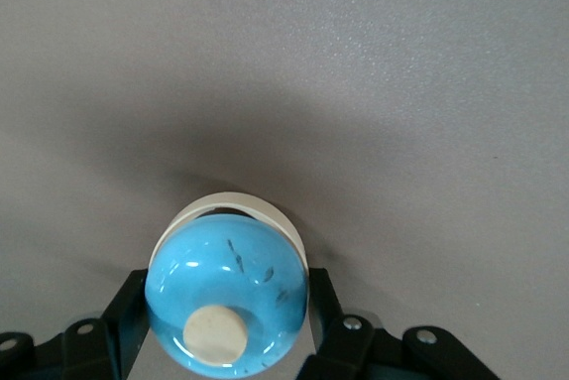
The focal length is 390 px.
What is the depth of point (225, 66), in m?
0.15
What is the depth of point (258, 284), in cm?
11.7
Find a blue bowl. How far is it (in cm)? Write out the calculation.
Pixel: (228, 262)
Opposite edges: (146, 296), (306, 296)
Size in pixels = 306 - 146 = 160 px
True size ~ 5.3 cm
Distance from the camera = focal length * true size / size in pixels = 390 * 5.3 / 160 = 12.9 cm
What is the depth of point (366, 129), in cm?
15.1
